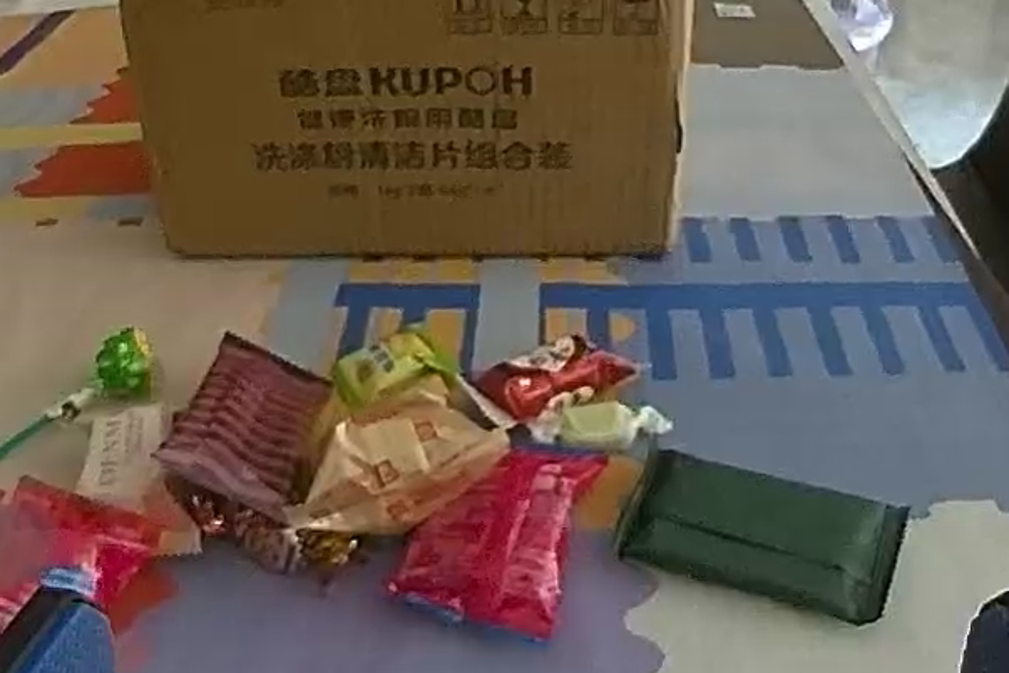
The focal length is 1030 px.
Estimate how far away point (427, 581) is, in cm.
30.0
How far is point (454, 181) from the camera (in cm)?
43.3
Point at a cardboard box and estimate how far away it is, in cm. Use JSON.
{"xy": [445, 52], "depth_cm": 39.7}
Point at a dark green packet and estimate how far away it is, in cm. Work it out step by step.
Pixel: (706, 521)
Endpoints: (630, 496), (893, 571)
Span in pixels = sqrt((893 - 630)^2 + (571 - 496)^2) = 273 px
Physical span: about 8.8 cm
Depth = focal length * physical span / span in pixels = 1030 * 8.8 / 273 = 33.2 cm
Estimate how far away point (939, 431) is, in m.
0.363
